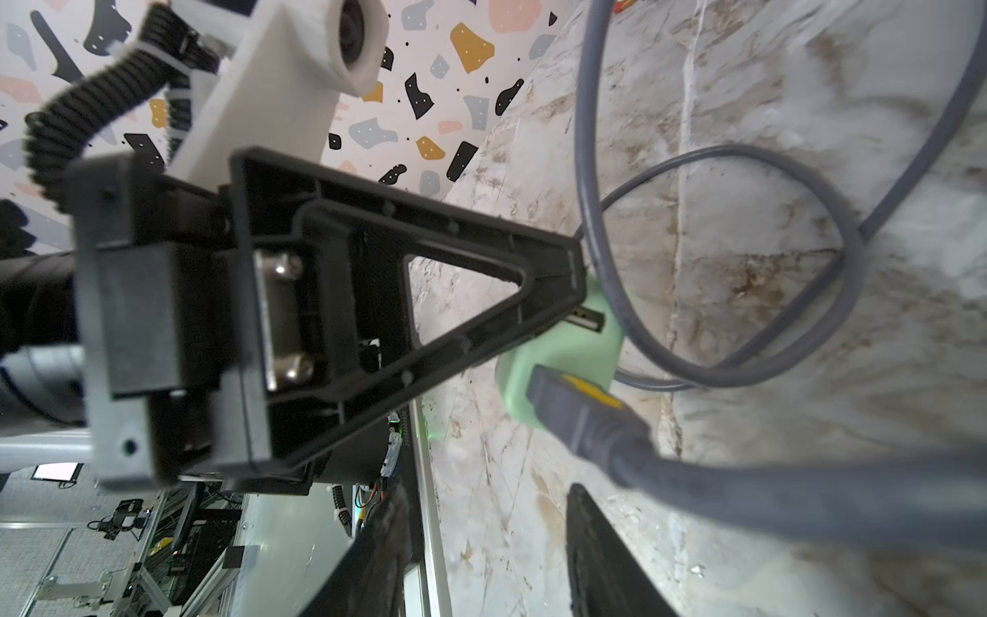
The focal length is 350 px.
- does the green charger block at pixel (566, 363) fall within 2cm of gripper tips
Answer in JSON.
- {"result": false}
